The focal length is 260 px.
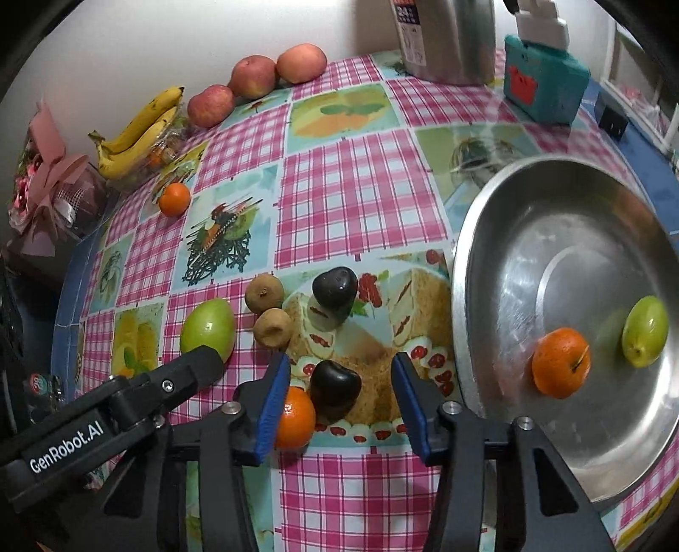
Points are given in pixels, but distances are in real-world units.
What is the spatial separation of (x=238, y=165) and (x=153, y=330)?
195 millimetres

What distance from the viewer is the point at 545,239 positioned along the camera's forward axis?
0.135 meters

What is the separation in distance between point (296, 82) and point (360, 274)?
33.1 centimetres

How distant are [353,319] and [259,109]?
13.00 inches

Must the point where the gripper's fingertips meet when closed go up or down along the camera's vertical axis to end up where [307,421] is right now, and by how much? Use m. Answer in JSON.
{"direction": "down", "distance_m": 0.028}

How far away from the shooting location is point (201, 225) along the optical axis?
9.12 inches

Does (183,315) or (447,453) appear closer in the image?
(447,453)

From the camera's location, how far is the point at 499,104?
185mm

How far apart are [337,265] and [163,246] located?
213 mm

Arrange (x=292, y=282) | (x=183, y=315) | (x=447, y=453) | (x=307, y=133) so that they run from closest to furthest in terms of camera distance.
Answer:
(x=447, y=453) → (x=292, y=282) → (x=183, y=315) → (x=307, y=133)

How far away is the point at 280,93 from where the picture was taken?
0.299 meters

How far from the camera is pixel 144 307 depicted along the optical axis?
222mm

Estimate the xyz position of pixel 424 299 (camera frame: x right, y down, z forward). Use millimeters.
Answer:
(51, 5, 149)

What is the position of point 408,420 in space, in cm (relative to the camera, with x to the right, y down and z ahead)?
(2.6, 4.7, 8.4)

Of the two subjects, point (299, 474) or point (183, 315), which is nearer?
point (299, 474)

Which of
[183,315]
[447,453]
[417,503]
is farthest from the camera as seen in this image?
[183,315]

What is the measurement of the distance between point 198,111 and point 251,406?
417 mm

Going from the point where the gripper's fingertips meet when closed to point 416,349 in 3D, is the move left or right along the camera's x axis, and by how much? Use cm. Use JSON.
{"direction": "right", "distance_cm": 4.3}

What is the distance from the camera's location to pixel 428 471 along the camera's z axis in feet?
0.373

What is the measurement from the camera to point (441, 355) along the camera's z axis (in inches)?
5.33

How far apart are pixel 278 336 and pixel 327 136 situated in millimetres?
192

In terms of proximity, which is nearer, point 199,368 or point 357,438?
point 199,368

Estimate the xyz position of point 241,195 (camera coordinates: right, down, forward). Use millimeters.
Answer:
(-93, -93, 227)

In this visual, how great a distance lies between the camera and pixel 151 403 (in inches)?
2.57

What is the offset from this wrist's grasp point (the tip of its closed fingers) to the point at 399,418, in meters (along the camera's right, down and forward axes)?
(0.033, 0.034, 0.001)

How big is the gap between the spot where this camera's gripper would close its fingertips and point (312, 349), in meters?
0.034

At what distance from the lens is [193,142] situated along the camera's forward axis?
326 mm
